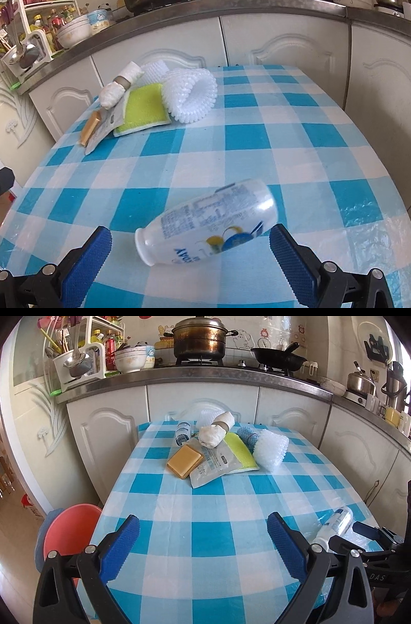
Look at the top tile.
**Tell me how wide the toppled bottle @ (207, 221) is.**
Approx. 40 millimetres.

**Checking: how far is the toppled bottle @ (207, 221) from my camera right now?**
Approx. 116 millimetres.

